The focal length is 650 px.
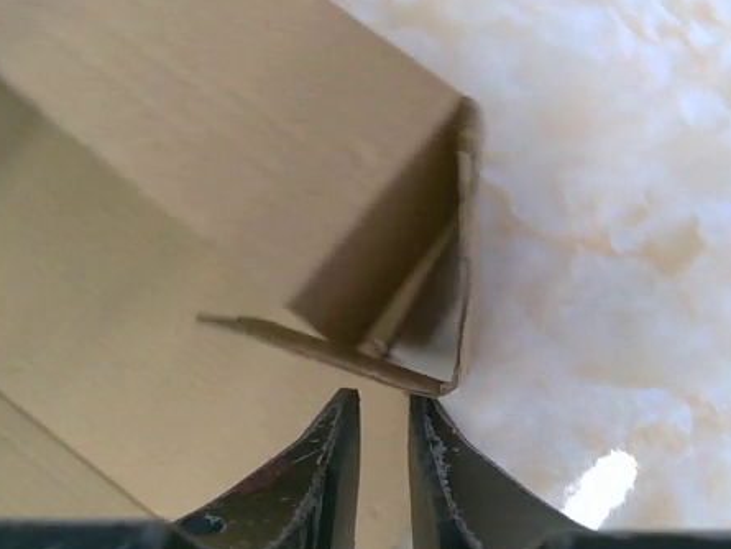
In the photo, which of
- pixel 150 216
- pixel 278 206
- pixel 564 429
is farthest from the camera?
pixel 150 216

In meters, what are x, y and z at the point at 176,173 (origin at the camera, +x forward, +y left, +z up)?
(0.125, 0.036, 0.019)

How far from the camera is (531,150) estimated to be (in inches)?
8.14

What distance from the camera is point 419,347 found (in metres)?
0.206

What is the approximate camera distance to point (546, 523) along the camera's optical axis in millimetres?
74

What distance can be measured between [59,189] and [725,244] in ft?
0.731

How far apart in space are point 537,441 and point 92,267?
161 mm

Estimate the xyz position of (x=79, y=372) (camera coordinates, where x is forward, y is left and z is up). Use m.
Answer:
(0.225, 0.098, -0.034)

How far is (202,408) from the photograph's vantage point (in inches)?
8.47

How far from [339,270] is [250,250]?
18 millimetres

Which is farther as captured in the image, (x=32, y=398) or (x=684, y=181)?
(x=32, y=398)

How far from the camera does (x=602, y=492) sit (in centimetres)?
19.2

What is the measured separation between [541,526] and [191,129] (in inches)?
3.73

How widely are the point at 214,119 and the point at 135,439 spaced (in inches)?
5.33

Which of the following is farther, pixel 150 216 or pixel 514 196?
pixel 150 216

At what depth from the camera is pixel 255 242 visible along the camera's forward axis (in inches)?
4.77

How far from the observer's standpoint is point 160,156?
12.6cm

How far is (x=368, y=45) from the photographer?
0.125m

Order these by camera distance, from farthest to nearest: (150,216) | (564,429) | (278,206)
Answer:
1. (150,216)
2. (564,429)
3. (278,206)

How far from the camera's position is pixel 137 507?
216mm

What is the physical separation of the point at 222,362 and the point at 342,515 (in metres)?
0.131

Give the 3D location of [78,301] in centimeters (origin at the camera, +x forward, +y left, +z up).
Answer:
(22.8, 9.9, -1.0)
